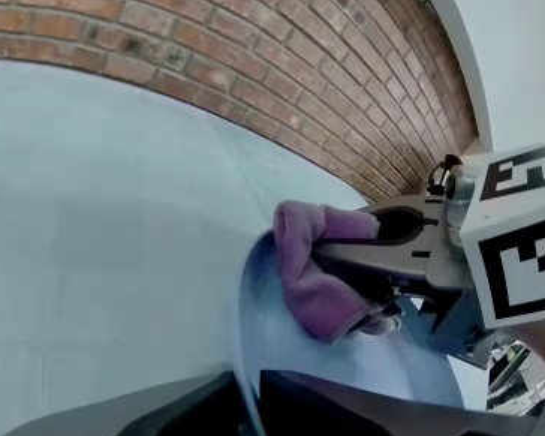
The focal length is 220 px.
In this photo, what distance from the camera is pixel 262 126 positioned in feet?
2.121

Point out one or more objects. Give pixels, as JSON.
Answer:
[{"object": "round pale-blue plate", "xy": [405, 366]}]

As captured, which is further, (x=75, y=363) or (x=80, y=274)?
(x=80, y=274)

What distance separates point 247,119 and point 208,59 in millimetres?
185

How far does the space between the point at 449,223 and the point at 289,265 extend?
110mm

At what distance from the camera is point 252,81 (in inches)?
21.79

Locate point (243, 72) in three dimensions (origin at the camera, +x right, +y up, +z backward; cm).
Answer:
(-6.5, 36.6, -53.1)

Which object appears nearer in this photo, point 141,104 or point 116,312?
point 116,312

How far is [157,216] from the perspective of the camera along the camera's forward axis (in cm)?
16.7

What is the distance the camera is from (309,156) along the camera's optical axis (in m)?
0.781

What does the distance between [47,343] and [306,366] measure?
149 mm

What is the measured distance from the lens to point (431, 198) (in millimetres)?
176

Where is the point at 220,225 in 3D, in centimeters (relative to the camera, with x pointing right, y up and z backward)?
(-4.8, -0.6, -20.6)

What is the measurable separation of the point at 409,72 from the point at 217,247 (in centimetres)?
92.7

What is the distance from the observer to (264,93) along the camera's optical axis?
0.588 metres

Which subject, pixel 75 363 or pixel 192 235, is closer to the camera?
pixel 75 363

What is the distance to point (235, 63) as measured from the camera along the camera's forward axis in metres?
0.509

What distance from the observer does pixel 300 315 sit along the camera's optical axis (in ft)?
0.462
